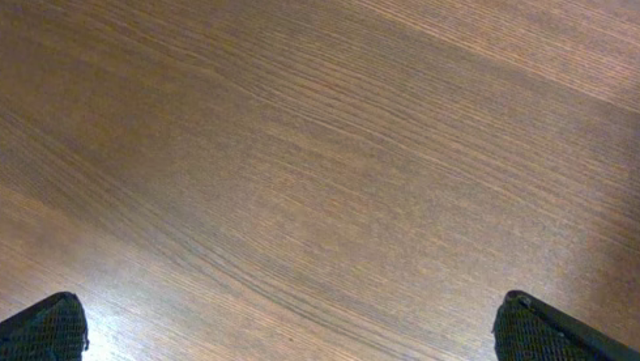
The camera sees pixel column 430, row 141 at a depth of 365 millimeters.
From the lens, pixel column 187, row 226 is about 382 millimeters away.
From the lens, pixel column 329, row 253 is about 373 millimeters away.
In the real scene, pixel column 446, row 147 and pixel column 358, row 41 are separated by 118 millimeters, point to point.
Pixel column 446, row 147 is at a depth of 364 millimeters.
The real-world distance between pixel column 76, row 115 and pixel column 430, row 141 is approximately 327 millimeters.
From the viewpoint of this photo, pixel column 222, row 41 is 375 millimeters away.
